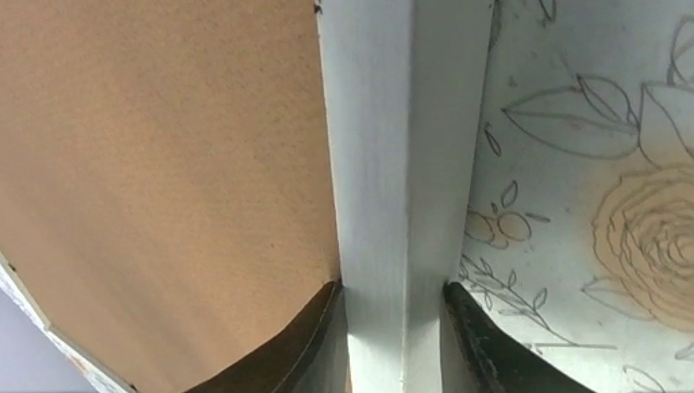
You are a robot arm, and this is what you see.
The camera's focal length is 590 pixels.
**If you measured from the camera, would pixel (268,27) or pixel (347,39) be closer?
A. pixel (268,27) B. pixel (347,39)**
B.

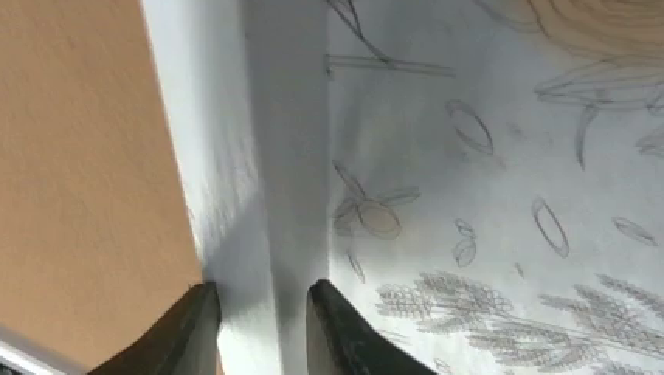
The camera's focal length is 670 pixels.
**If you measured from the camera, would pixel (87,183) or pixel (500,318) be closer?
A. pixel (87,183) B. pixel (500,318)**
B.

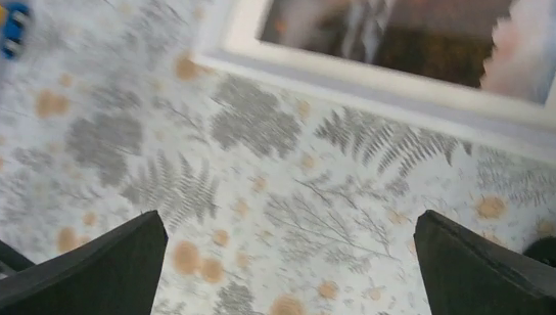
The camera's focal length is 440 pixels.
**If you measured from the camera, would pixel (56,310) or pixel (235,106) be closer?
A. pixel (235,106) B. pixel (56,310)**
B.

